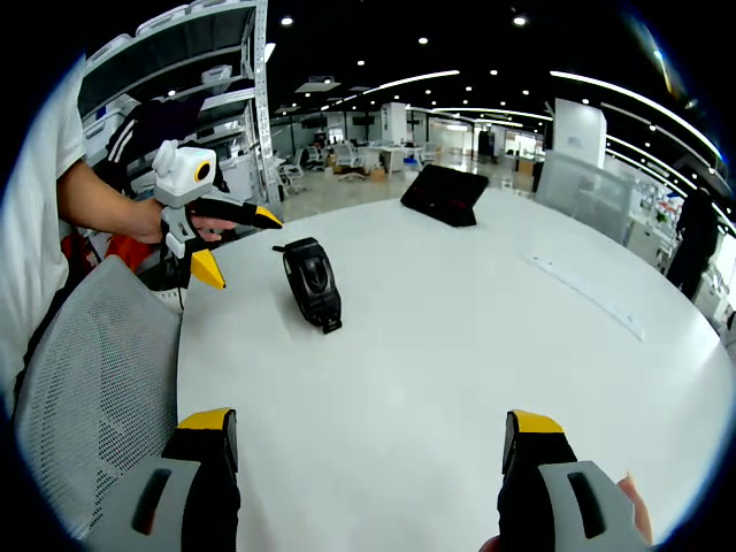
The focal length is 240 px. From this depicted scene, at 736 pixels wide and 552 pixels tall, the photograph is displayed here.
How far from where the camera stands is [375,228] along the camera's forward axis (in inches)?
19.83

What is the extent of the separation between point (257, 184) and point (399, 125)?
16.875 feet

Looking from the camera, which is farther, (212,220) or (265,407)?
(212,220)

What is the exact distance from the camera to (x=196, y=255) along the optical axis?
7.55 inches

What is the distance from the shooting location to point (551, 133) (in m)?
3.17

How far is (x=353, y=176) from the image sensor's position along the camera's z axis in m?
4.29

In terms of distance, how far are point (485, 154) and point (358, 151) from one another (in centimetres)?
304.0

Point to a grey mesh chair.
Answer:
[93, 381]

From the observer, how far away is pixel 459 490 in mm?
127

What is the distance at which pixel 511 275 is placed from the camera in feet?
1.12

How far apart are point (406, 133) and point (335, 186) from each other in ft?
8.87

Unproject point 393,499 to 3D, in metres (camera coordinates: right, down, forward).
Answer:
(0.016, 0.148, 0.127)

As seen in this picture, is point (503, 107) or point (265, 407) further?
point (503, 107)

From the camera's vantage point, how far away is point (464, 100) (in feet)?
14.30

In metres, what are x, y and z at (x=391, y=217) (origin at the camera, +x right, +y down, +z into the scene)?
(0.048, -0.176, 0.552)

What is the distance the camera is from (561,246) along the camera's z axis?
435 mm

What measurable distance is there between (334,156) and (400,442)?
5.54 meters

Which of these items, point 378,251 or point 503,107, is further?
point 503,107
